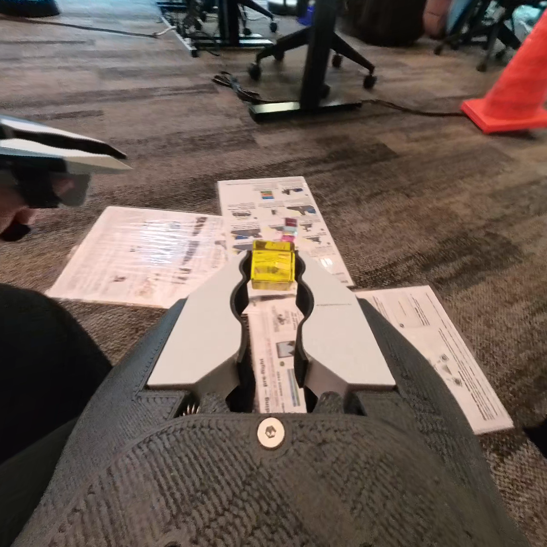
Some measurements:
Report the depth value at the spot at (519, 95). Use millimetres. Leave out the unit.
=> 1011
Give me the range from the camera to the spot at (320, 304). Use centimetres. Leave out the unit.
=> 9.2
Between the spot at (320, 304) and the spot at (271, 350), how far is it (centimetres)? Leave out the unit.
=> 37.2
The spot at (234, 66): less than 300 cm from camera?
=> yes
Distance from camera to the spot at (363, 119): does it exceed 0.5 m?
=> yes
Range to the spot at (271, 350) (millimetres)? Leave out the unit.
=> 438
